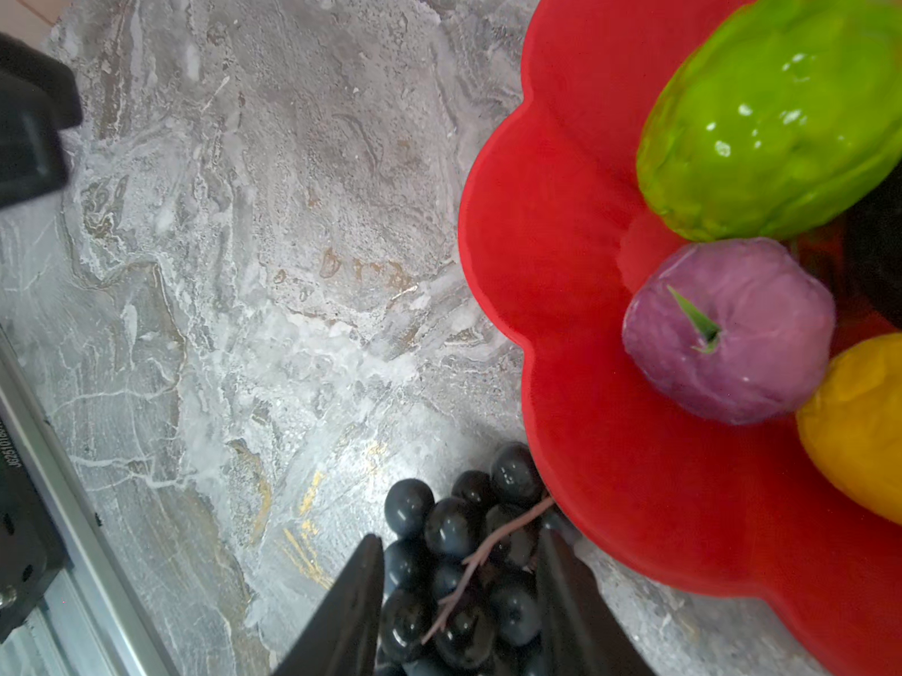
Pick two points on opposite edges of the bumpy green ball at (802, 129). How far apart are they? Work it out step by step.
Physical span ≈ 6.0 cm
Endpoints: (710, 37), (866, 192)
Apparent span = √((866 - 710)² + (192 - 37)²) = 220 px
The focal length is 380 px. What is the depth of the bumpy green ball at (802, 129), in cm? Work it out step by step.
Distance from the camera = focal length × physical span / apparent span = 380 × 6.0 / 220 = 10.4 cm
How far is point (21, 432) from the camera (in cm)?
26.1
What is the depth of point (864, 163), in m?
0.100
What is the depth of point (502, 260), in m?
0.133
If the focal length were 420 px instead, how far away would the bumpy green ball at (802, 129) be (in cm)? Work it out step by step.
Distance from the camera = focal length × physical span / apparent span = 420 × 6.0 / 220 = 11.5 cm
